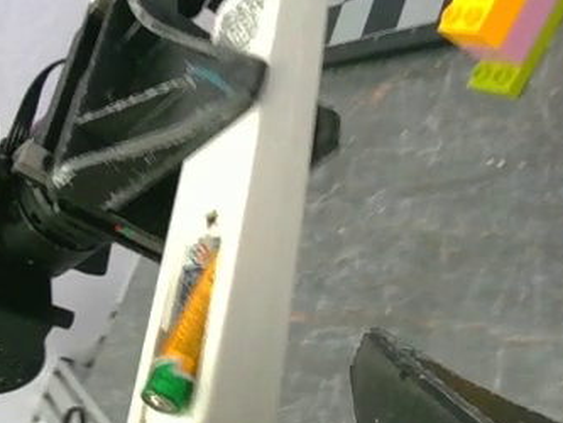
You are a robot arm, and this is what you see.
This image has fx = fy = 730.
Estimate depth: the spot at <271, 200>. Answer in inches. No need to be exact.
Roughly 7 in from the viewpoint.

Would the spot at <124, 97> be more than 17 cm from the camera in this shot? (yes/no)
yes

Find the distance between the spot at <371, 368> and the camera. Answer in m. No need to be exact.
The depth is 0.14 m.

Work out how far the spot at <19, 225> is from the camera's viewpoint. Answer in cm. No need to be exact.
31 cm from the camera.

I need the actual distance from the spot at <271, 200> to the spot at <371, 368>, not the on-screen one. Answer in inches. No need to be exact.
About 2 in, straight-line.

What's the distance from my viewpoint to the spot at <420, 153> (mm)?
Around 481 mm.

